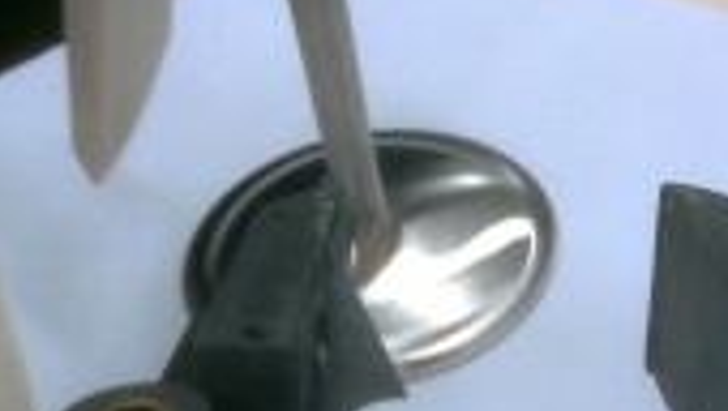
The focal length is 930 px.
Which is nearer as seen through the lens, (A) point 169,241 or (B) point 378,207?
(B) point 378,207

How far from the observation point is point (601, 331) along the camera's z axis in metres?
0.314

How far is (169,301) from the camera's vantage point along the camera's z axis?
0.355 meters

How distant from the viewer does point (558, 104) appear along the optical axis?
0.418 meters

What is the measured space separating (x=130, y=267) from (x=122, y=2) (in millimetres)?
127

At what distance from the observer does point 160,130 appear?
44.5cm

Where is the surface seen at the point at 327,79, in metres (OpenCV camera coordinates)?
(-0.012, -0.042, 0.312)

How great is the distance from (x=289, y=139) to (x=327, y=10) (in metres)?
0.134

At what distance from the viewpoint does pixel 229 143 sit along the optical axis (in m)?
0.429

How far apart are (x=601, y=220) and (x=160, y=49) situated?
6.90 inches

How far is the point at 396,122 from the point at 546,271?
0.390ft

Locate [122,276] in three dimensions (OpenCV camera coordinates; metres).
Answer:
(-0.094, 0.028, 0.370)

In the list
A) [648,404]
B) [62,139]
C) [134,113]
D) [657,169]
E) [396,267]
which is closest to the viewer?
[648,404]

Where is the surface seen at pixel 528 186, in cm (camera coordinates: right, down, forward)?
(6.7, -0.8, 37.0)

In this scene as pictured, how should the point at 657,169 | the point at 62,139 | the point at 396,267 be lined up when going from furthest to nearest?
the point at 62,139 → the point at 657,169 → the point at 396,267

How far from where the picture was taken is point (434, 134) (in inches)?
15.77

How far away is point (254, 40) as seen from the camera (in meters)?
0.498

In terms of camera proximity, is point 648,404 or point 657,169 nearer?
point 648,404

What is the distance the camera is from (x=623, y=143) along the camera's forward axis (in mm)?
390

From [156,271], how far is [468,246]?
0.404 ft

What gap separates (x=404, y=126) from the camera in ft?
1.381

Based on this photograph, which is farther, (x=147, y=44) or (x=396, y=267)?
(x=396, y=267)

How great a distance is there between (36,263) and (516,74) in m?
0.230
